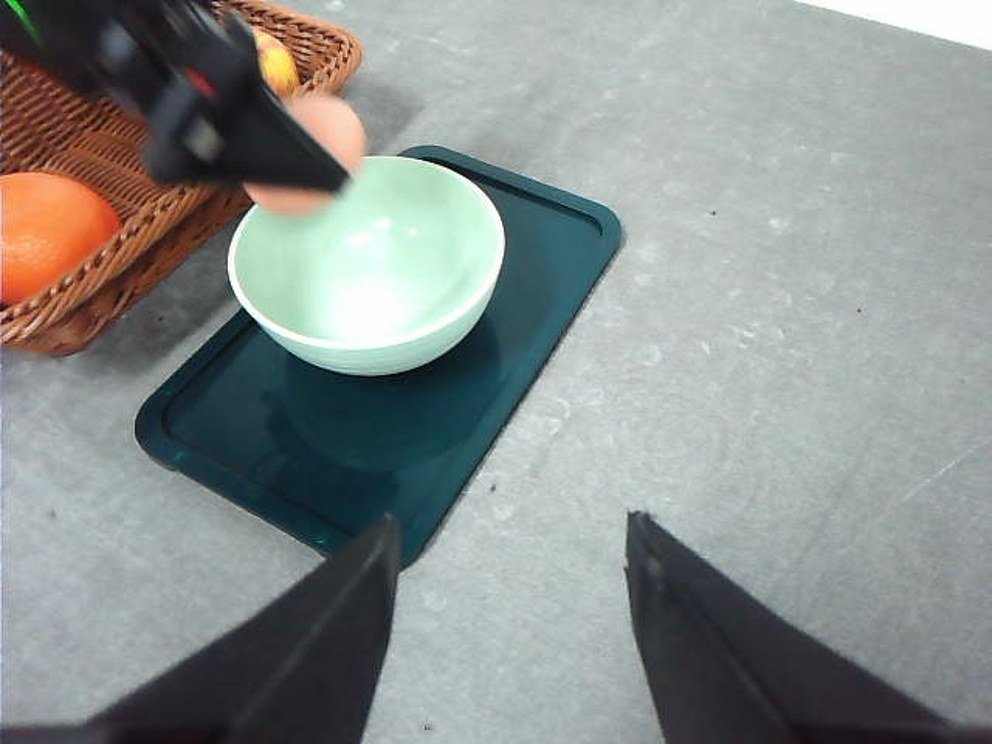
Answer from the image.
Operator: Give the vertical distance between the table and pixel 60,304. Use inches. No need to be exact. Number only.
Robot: 2
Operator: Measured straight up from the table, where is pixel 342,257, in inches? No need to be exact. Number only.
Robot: 1
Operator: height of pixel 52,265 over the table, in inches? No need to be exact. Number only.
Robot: 2
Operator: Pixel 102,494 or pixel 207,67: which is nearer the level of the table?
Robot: pixel 102,494
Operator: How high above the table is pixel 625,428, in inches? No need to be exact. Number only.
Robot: 0
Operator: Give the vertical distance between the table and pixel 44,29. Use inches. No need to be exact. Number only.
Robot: 7
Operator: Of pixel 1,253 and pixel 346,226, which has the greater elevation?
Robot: pixel 1,253
